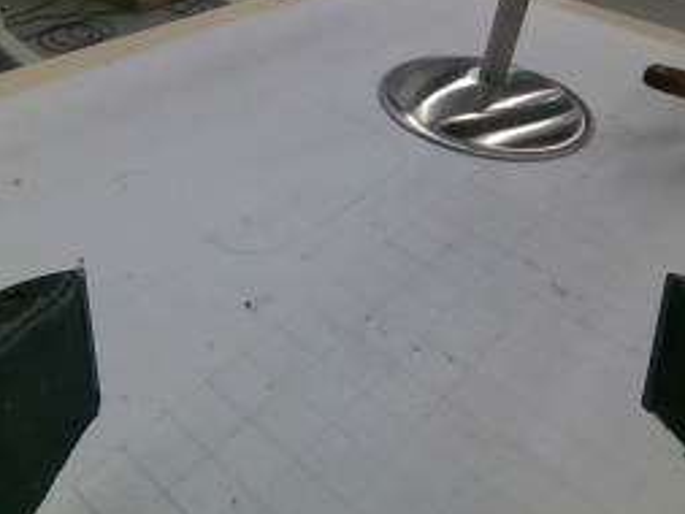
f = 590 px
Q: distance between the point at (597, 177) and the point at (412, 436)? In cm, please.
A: 22.9 centimetres.
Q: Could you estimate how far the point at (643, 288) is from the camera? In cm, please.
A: 29.4 centimetres.
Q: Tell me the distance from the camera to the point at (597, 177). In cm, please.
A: 36.8 centimetres.
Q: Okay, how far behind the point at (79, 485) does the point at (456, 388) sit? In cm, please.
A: 4.7 centimetres.
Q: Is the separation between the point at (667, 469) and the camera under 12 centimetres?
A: No.
